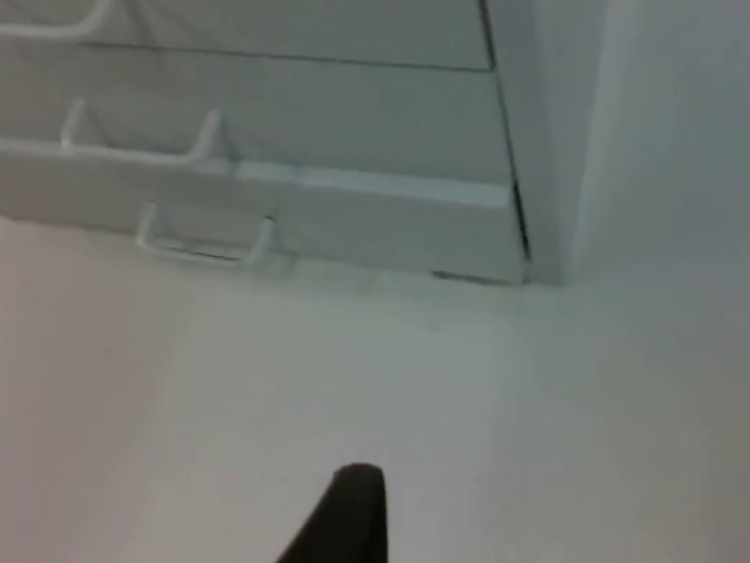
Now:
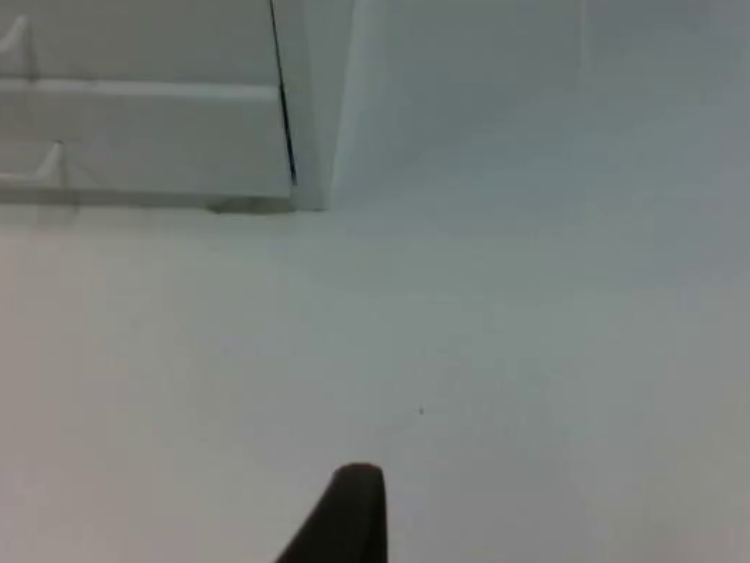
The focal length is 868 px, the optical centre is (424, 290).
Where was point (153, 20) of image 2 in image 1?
[362, 123]
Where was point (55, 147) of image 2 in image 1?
[265, 225]
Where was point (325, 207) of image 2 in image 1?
[562, 283]
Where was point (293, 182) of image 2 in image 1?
[526, 259]
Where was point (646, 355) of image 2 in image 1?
out of view
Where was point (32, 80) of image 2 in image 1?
[234, 162]
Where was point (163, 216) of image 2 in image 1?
[380, 278]
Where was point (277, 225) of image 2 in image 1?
[506, 300]
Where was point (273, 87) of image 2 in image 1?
[504, 187]
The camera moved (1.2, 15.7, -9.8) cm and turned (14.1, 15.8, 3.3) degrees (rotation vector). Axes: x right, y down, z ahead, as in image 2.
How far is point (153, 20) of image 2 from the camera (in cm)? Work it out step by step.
Match in image 1: (362, 123)
Lens distortion: small
Corrected for the turn = (362, 123) rotated by (-14.1, -15.8, -3.3) degrees = (108, 348)
Disparity in y = 348 - 20 = 328 px
Pixels from centre = 348 - 290 = 58 px
Depth = (focal length · move down - pixels from centre · move ahead) / disparity = (868 · 15.7 - 58 · (-9.8)) / 328 = (13627.6 - (-568.4)) / 328 = 14196 / 328 = 43.3 cm
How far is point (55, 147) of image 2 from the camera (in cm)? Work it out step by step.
Match in image 1: (265, 225)
Lens distortion: small
Corrected for the turn = (265, 225) rotated by (-14.1, -15.8, -3.3) degrees = (-6, 464)
Disparity in y = 464 - 147 = 317 px
Pixels from centre = 464 - 290 = 174 px
Depth = (focal length · move down - pixels from centre · move ahead) / disparity = (868 · 15.7 - 174 · (-9.8)) / 317 = (13627.6 - (-1705.2)) / 317 = 15332.8 / 317 = 48.4 cm
